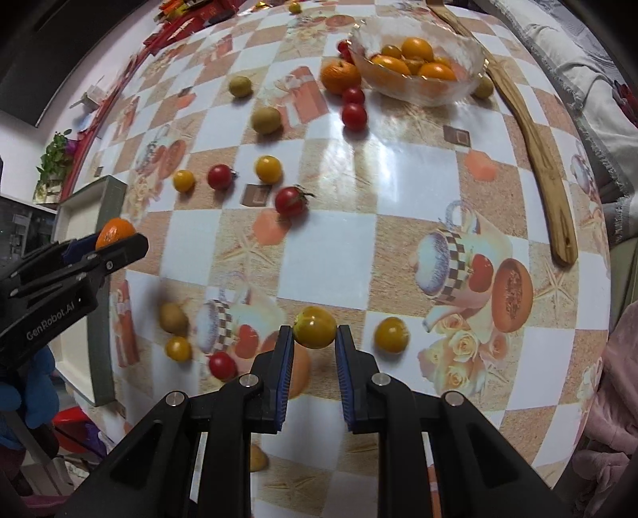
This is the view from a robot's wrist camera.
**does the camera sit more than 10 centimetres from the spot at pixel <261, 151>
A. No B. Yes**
B

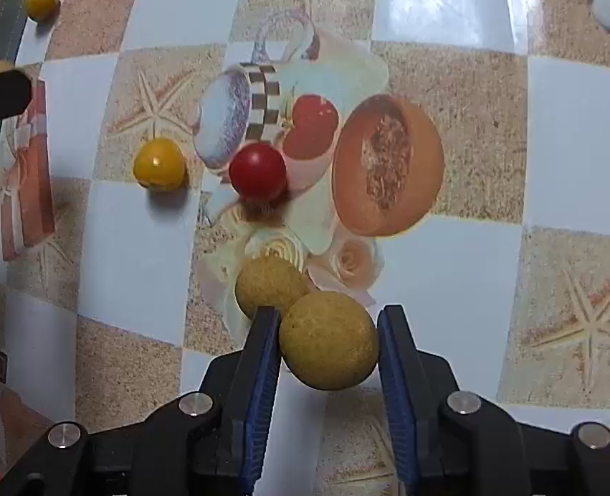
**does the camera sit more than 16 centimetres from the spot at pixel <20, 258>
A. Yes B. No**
A

